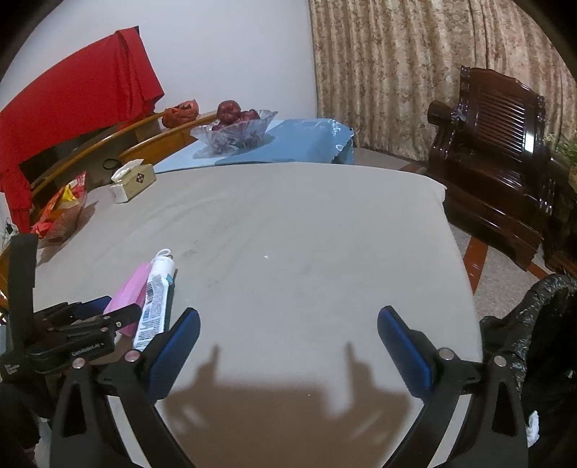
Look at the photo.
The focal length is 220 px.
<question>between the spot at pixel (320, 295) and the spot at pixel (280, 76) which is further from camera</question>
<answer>spot at pixel (280, 76)</answer>
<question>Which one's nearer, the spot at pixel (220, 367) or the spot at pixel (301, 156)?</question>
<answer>spot at pixel (220, 367)</answer>
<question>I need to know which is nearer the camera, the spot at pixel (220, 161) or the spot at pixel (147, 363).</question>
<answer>spot at pixel (147, 363)</answer>
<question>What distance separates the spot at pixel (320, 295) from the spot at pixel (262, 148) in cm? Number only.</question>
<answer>48.7</answer>
